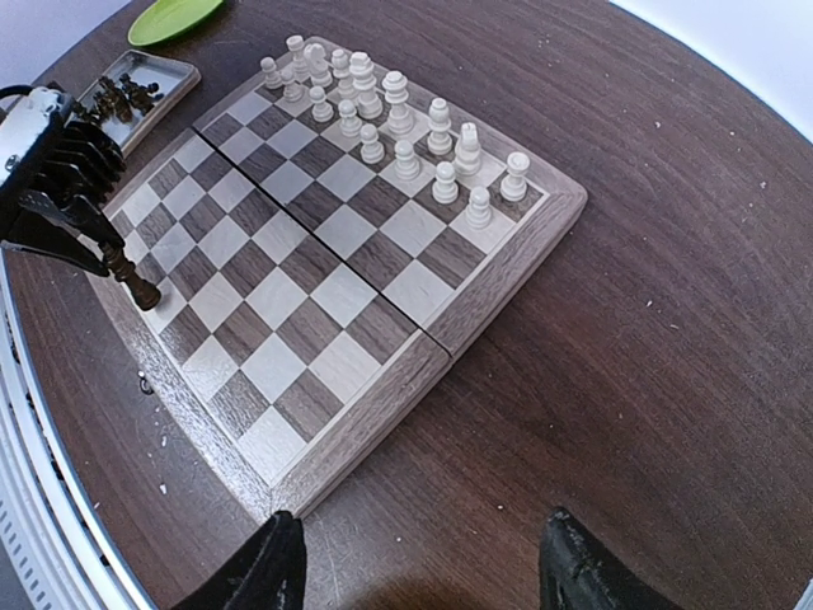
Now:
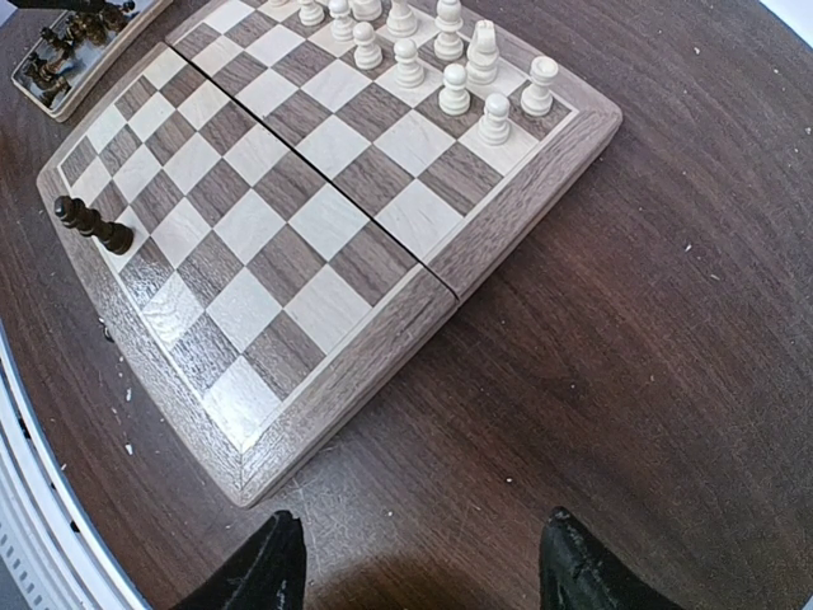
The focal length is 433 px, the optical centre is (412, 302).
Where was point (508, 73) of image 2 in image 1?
[490, 163]
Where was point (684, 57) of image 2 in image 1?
[645, 133]
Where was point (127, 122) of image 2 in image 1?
[161, 201]
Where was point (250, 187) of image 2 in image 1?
[276, 265]
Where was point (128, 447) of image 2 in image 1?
[163, 487]
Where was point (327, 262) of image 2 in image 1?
[343, 329]
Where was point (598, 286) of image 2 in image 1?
[570, 342]
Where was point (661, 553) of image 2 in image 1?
[640, 568]
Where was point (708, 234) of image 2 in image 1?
[667, 290]
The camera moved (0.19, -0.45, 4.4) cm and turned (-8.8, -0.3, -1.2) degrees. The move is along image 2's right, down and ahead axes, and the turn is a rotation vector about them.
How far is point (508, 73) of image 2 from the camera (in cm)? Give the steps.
Same point in image 1: (490, 163)
Lens distortion: too large to triangulate
Depth by eye ~ 21.2 cm
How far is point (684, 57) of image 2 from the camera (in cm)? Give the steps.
Same point in image 1: (645, 133)
Lens distortion: too large to triangulate
Depth by eye ~ 23.7 cm
